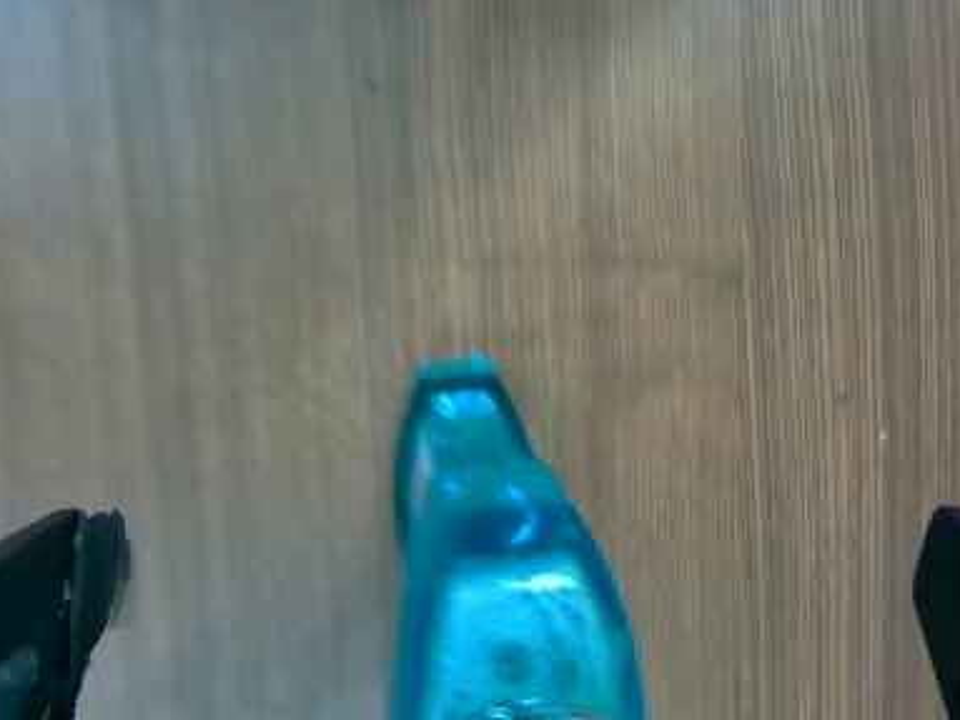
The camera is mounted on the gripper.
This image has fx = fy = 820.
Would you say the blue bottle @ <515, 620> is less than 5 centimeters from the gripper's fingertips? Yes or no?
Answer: Yes
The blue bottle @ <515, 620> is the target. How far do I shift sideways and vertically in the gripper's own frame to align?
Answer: 0.1 centimeters to the right and 2.0 centimeters down
